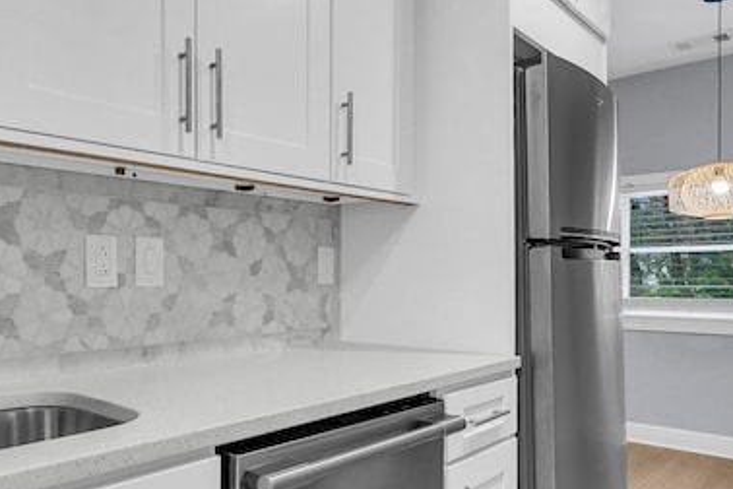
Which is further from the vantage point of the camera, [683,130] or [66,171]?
[683,130]

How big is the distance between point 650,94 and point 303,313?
138 inches

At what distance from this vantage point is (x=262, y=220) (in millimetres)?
1976

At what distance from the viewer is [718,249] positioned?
4472mm

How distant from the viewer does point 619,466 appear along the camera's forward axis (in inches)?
86.6

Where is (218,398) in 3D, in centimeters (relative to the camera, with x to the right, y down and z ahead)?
(-28, 29, 118)

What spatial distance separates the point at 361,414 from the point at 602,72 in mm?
1864

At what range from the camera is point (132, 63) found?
1.27 m

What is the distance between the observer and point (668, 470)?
3.91 meters

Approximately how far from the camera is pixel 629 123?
4.76m

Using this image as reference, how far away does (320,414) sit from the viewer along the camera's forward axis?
3.80 ft

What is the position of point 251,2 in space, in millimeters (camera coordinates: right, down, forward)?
(-273, -557, 1537)

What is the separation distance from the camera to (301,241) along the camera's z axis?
83.2 inches

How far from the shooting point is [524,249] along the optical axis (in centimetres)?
189

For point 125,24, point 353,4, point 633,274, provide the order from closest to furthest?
1. point 125,24
2. point 353,4
3. point 633,274

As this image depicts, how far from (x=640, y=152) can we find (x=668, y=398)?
1.65 m

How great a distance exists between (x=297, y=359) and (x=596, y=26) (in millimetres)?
1661

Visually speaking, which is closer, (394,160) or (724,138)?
(394,160)

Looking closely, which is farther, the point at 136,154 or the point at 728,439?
the point at 728,439

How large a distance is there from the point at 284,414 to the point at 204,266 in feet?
2.62

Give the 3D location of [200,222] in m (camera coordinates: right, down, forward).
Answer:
(-0.46, -0.06, 1.77)

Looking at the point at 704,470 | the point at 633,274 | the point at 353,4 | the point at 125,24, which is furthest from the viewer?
the point at 633,274

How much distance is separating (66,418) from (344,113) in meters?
1.07
